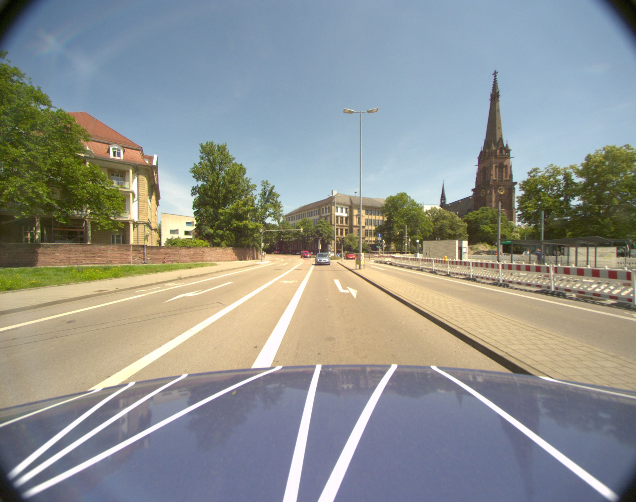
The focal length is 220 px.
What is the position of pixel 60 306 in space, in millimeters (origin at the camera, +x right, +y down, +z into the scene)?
(-8615, 1765, 7434)

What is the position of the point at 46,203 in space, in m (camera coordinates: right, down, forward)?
(-24.84, -4.59, 20.37)

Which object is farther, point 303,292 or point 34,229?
point 34,229

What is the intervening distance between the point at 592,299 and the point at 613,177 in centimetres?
5157

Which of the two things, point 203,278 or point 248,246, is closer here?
point 203,278

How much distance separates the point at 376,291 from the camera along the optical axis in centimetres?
911

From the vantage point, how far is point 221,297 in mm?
8655

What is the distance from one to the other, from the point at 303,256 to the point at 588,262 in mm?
44888

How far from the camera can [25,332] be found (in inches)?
201

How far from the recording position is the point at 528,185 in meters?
48.2

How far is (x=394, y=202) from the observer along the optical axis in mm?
73152

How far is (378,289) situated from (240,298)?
17.7 feet

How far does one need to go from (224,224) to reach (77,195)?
17.0m

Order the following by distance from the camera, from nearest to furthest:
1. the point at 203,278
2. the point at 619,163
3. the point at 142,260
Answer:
the point at 203,278, the point at 142,260, the point at 619,163

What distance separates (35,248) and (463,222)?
3593 inches

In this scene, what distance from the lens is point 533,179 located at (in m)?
48.3

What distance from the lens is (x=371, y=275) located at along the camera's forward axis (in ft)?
44.7

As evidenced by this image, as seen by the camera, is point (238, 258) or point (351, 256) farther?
point (351, 256)

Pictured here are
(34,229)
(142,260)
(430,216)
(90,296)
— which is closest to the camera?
(90,296)

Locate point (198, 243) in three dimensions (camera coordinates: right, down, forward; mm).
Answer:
(-17130, -1456, 31651)

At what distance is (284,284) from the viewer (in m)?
11.7

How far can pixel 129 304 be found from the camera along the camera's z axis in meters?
7.83

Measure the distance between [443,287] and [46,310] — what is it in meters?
14.4
